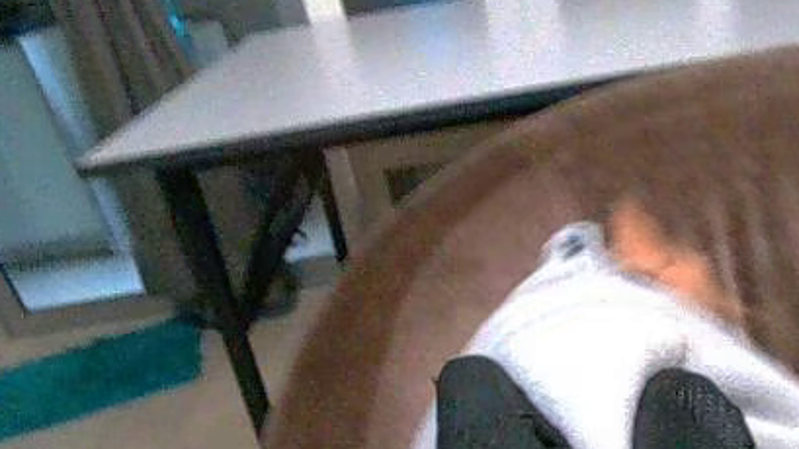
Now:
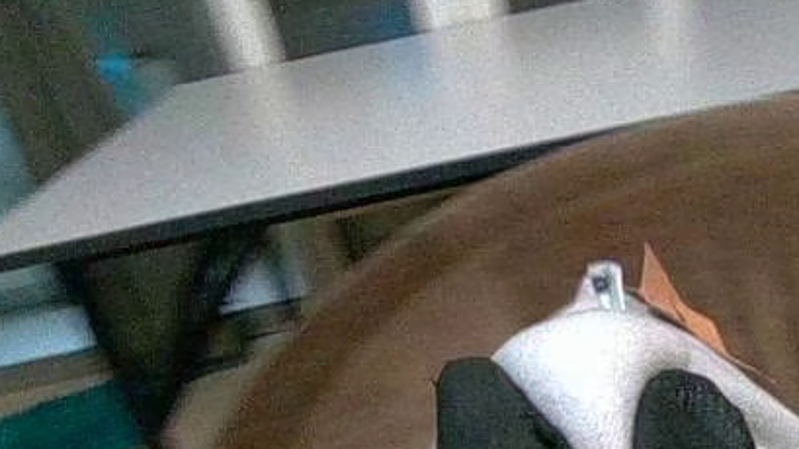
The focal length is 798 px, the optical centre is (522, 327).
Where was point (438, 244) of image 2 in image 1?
[510, 151]
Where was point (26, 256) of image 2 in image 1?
[139, 161]
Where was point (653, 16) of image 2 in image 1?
out of view
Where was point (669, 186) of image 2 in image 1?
[712, 110]
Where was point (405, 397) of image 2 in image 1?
[482, 270]
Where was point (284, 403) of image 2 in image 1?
[381, 269]
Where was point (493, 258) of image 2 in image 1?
[558, 164]
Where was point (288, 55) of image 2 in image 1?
[350, 12]
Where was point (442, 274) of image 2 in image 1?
[514, 175]
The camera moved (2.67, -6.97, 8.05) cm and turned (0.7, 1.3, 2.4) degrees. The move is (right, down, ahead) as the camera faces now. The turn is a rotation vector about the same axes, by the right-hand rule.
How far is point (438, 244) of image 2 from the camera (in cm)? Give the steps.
Same point in image 1: (510, 151)
Lens distortion: small
Without the rotation = (510, 151) rotated by (-0.7, -1.3, -2.4) degrees = (485, 162)
Disparity in y = 162 − 244 = -82 px
Pixels from centre = 162 − 327 = -165 px
Depth = (focal length × move down − pixels from centre × move ahead) / disparity = (798 × (-6.97) − (-165) × 8.05) / (-82) = (-5562.06 − (-1328.25)) / (-82) = -4233.81 / (-82) = 51.6 cm
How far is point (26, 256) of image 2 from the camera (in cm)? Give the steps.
Same point in image 1: (139, 161)
Lens distortion: small
Without the rotation = (139, 161) rotated by (-0.7, -1.3, -2.4) degrees = (111, 186)
Disparity in x = 111 − 26 = 85 px
Pixels from centre = 111 − 522 = -411 px
Depth = (focal length × move right − pixels from centre × move ahead) / disparity = (798 × 2.67 − (-411) × 8.05) / 85 = (2130.66 − (-3308.55)) / 85 = 5439.21 / 85 = 64.0 cm
